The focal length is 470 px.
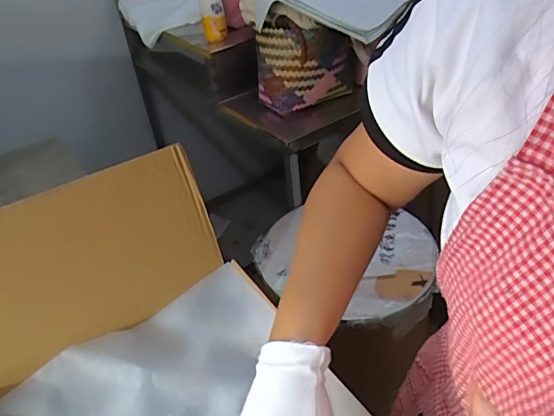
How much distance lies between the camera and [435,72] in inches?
10.39

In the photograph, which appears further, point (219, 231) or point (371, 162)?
point (219, 231)

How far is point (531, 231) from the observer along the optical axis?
0.218 meters

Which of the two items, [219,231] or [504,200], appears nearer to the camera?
[504,200]

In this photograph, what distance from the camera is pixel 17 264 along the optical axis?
42.8 centimetres

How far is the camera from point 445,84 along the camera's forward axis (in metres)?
0.264

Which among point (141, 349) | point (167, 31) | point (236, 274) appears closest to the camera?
point (141, 349)

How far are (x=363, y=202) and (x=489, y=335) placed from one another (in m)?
0.193

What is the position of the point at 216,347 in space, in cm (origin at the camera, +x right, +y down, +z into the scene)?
(-6.2, 14.5, 48.7)

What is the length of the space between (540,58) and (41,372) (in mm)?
485

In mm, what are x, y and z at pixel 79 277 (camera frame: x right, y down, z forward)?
(-194, 68, 462)

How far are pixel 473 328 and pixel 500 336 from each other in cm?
1.6

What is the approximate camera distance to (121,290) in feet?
1.603

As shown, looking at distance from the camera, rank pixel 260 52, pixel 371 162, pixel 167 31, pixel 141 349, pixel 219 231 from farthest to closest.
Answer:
pixel 219 231, pixel 167 31, pixel 260 52, pixel 141 349, pixel 371 162

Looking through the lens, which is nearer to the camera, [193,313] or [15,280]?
[15,280]

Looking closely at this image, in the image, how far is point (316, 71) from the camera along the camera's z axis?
1100 mm

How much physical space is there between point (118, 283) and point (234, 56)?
0.906 metres

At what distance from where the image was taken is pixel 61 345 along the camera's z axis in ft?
1.529

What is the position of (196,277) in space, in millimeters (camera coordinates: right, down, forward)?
(-90, 79, 528)

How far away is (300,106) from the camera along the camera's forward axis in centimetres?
114.8

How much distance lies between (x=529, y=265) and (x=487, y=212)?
3.3 cm

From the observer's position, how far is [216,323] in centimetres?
50.4

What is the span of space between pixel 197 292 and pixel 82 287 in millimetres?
121
